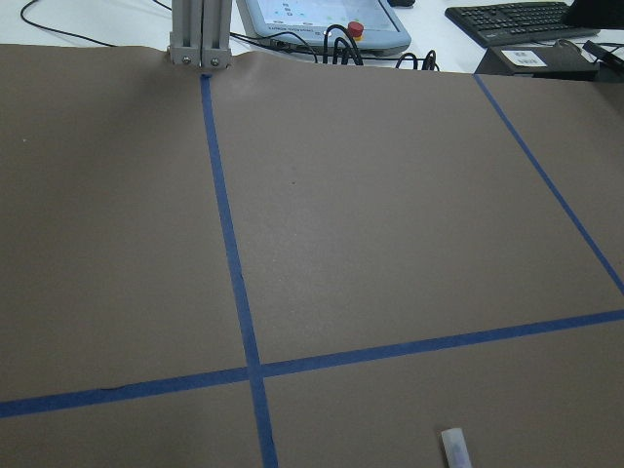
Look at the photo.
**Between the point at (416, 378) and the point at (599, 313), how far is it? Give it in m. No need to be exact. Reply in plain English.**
Straight-line distance, the point at (599, 313) to the point at (416, 378): 0.22 meters.

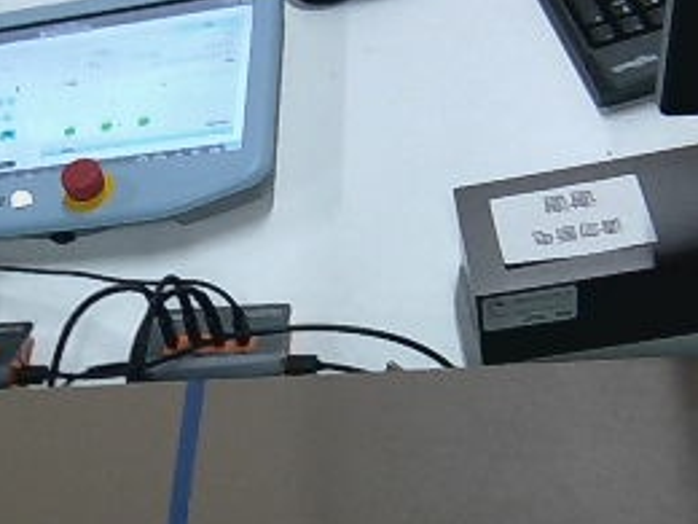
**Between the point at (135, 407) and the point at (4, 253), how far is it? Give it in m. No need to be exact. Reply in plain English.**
Straight-line distance, the point at (4, 253) to the point at (135, 407): 0.26 meters.

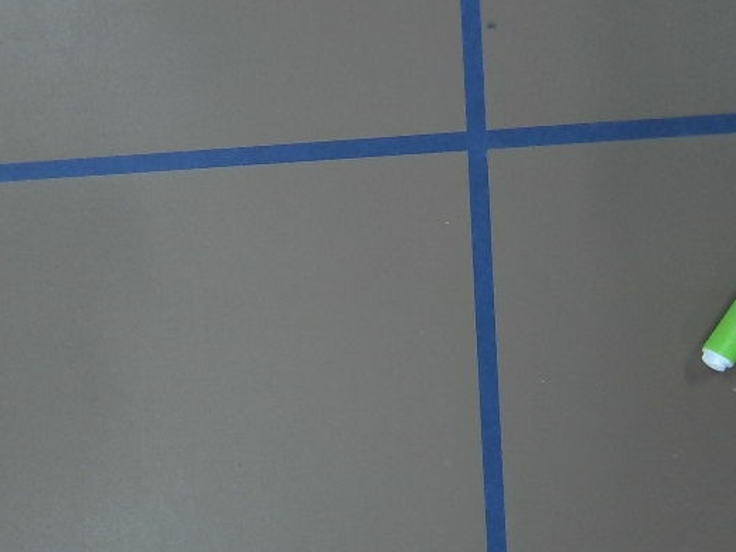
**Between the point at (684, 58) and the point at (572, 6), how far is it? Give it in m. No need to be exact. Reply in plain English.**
Straight-line distance, the point at (572, 6) to the point at (684, 58): 0.06 meters.

